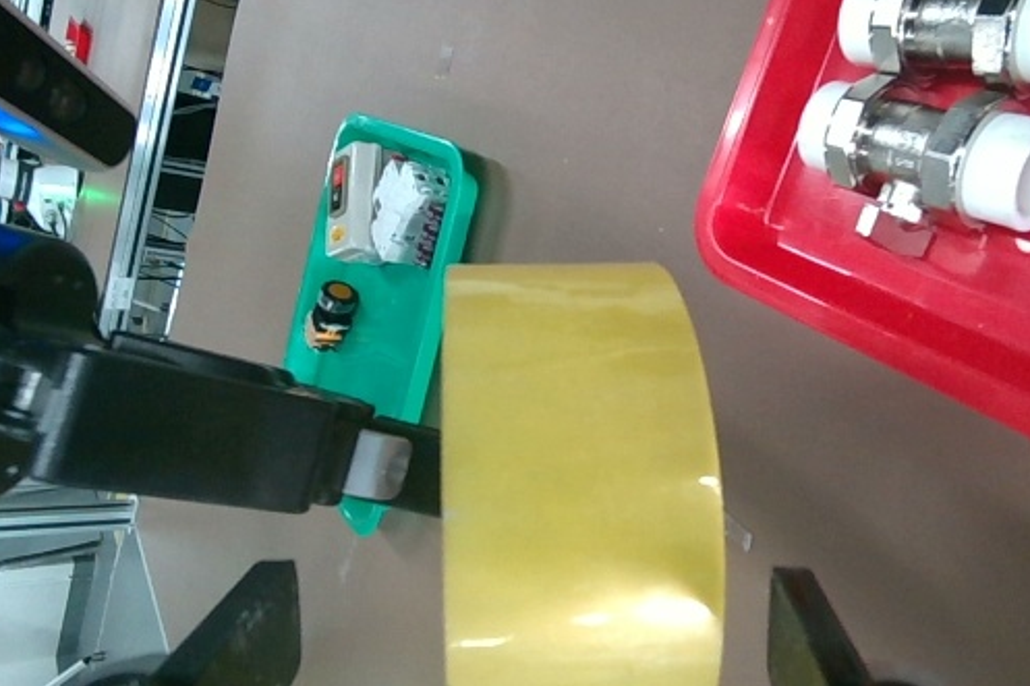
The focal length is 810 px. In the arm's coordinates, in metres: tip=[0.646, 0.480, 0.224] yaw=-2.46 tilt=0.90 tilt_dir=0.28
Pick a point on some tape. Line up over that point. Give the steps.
Tape: pixel (581, 500)
Spot straight below the gripper: (1008, 513)
Gap right in the picture ≈ 0.047 m (measured in the arm's xy plane; from this camera angle, the point appears left of the landing spot)
Gap up in the picture ≈ 0.020 m
Picture right, in the arm's axes = (cos(yaw), sin(yaw)) = (cos(-2.46), sin(-2.46)) = (-0.777, -0.630)
Picture up, in the arm's axes = (-sin(yaw), cos(yaw)) = (0.630, -0.777)
Move = gap right × picture right + gap up × picture up = 0.047 × (-0.777, -0.630) + 0.020 × (0.630, -0.777) = (-0.024, -0.045) m
Goal = tip + move = (0.646, 0.480) + (-0.024, -0.045) = (0.622, 0.435) m
Distance to move = √((-0.024)² + (-0.045)²) = 0.051 m
Lined up already (within 0.02 m)? 0.051 ≥ 0.02, so no
